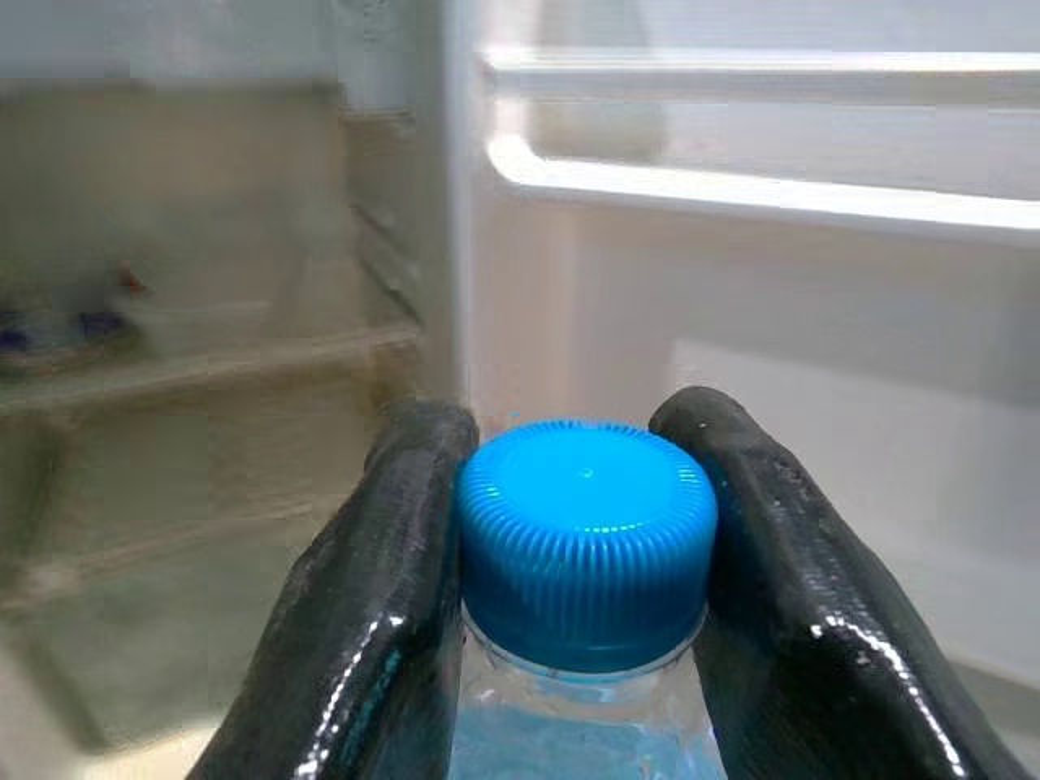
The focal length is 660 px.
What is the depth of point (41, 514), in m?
0.600
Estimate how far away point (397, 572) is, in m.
0.060
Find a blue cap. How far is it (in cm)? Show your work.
Pixel: (587, 515)
Endpoints: (462, 546), (710, 546)
Span in pixels = 710 − 462 = 248 px
True span ≈ 2.6 cm
Depth = focal length × true span / span in pixels = 660 × 2.6 / 248 = 6.9 cm
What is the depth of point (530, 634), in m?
0.069
